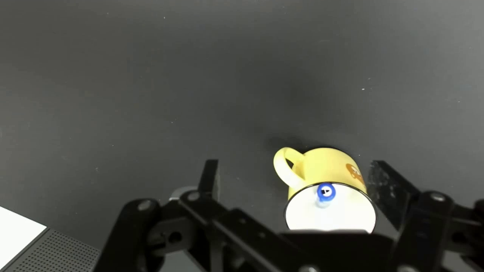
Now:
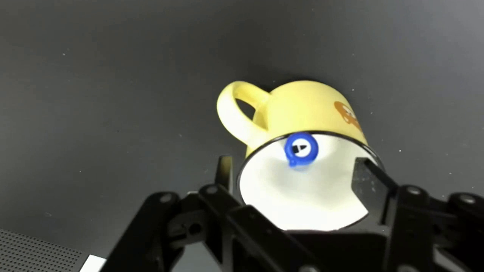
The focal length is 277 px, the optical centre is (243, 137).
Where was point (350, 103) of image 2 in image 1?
[357, 164]
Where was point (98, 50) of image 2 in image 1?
[195, 122]
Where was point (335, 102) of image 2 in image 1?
[347, 164]
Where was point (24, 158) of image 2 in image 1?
[122, 189]
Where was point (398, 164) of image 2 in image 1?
hidden
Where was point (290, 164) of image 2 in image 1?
[320, 202]
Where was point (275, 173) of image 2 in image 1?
[309, 206]
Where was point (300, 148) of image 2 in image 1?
[326, 191]
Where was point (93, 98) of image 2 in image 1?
[183, 150]
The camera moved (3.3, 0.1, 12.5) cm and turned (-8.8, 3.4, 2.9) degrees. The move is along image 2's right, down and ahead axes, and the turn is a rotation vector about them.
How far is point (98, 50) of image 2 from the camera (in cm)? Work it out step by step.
Match in image 1: (195, 122)
Lens distortion: small
Without the rotation = (195, 122) rotated by (8.8, -3.4, -2.9) degrees = (175, 81)
Parallax in x = 175 - 98 = 77 px
Pixels from centre = 175 - 243 = -68 px
Depth = (focal length × move right - pixels from centre × move ahead) / parallax = (277 × 3.3 - (-68) × 12.5) / 77 = (914.1 - (-850)) / 77 = 1764.1 / 77 = 22.9 cm
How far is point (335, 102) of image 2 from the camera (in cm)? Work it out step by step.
Match in image 1: (347, 164)
Lens distortion: small
Without the rotation = (347, 164) rotated by (8.8, -3.4, -2.9) degrees = (329, 116)
Parallax in y = 116 - 102 = 14 px
Pixels from centre = 116 - 137 = -21 px
Depth = (focal length × move down - pixels from centre × move ahead) / parallax = (277 × 0.1 - (-21) × 12.5) / 14 = (27.7 - (-262.5)) / 14 = 290.2 / 14 = 20.7 cm
